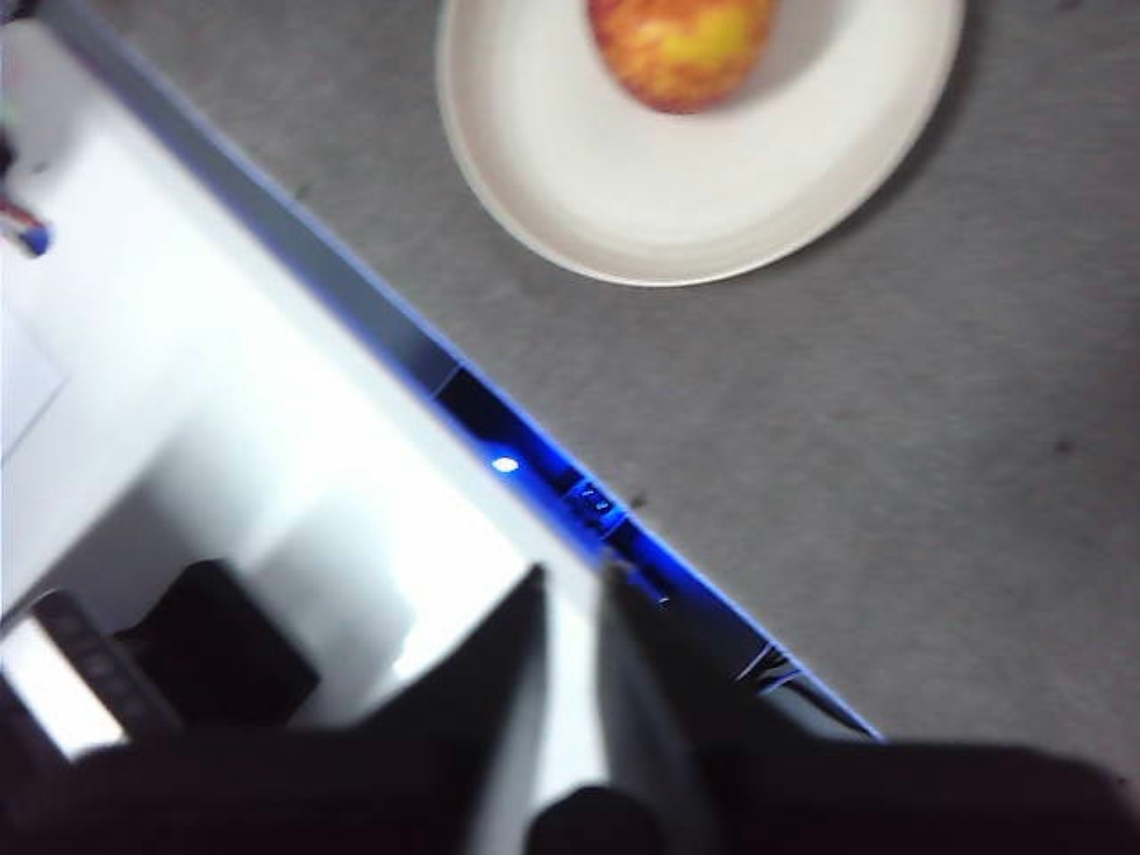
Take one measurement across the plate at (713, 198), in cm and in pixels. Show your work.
Physical span ≈ 18.5 cm
Edge pixels: (451, 143), (914, 143)
Span in pixels = 914 − 451 = 463 px
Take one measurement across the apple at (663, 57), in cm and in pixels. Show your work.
Physical span ≈ 5.7 cm
Edge pixels: (601, 57), (759, 57)
Span in pixels = 759 − 601 = 158 px
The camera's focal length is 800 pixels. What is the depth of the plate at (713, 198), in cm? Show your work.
Distance from the camera = focal length × physical span ÷ span in pixels = 800 × 18.5 ÷ 463 = 32.0 cm
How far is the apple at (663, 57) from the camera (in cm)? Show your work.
Distance from the camera = focal length × physical span ÷ span in pixels = 800 × 5.7 ÷ 158 = 28.9 cm
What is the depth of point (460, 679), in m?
0.09
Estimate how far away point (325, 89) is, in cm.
38.4
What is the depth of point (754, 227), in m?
0.33
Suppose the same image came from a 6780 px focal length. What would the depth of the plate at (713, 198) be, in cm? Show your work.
Distance from the camera = focal length × physical span ÷ span in pixels = 6780 × 18.5 ÷ 463 = 270.9 cm
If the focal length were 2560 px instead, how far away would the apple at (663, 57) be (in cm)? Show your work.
Distance from the camera = focal length × physical span ÷ span in pixels = 2560 × 5.7 ÷ 158 = 92.4 cm
